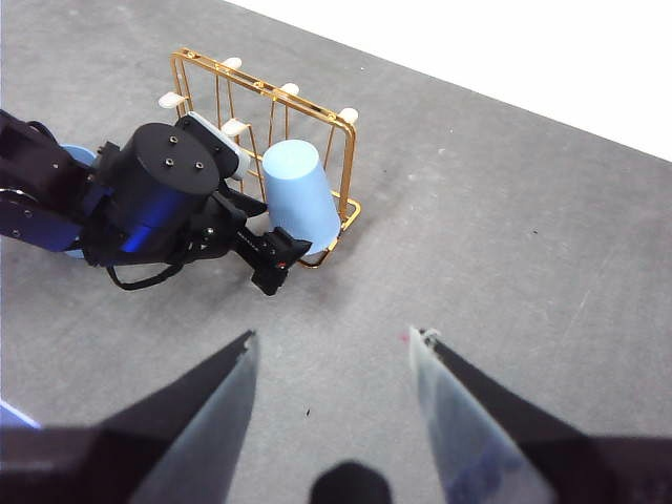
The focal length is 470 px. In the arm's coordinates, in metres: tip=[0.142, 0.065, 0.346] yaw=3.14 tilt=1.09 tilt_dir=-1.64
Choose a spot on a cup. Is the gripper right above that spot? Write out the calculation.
Cup: pixel (300, 194)
Spot straight below the gripper: below the image
Error right in the image ≈ -0.015 m
Error up in the image ≈ 0.276 m
Image right, in the arm's axes = (cos(yaw), sin(yaw)) = (cos(3.14), sin(3.14)) = (-1.000, 0.002)
Image up, in the arm's axes = (-sin(yaw), cos(yaw)) = (-0.002, -1.000)
Move = error right × image right + error up × image up = -0.015 × (-1.000, 0.002) + 0.276 × (-0.002, -1.000) = (0.014, -0.276) m
New position = tip + move = (0.142, 0.065) + (0.014, -0.276) = (0.156, -0.211) m
Distance to move = √(0.014² + (-0.276)²) = 0.276 m
Lined up (within 0.02 m)? 0.276 ≥ 0.02, so no
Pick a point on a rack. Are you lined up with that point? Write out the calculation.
Rack: pixel (348, 147)
Spot straight below the gripper: below the image
Error right in the image ≈ 0.027 m
Error up in the image ≈ 0.332 m
Image right, in the arm's axes = (cos(yaw), sin(yaw)) = (cos(3.14), sin(3.14)) = (-1.000, 0.002)
Image up, in the arm's axes = (-sin(yaw), cos(yaw)) = (-0.002, -1.000)
Move = error right × image right + error up × image up = 0.027 × (-1.000, 0.002) + 0.332 × (-0.002, -1.000) = (-0.028, -0.332) m
New position = tip + move = (0.142, 0.065) + (-0.028, -0.332) = (0.114, -0.267) m
Distance to move = √((-0.028)² + (-0.332)²) = 0.333 m
Lined up (within 0.02 m)? 0.333 ≥ 0.02, so no
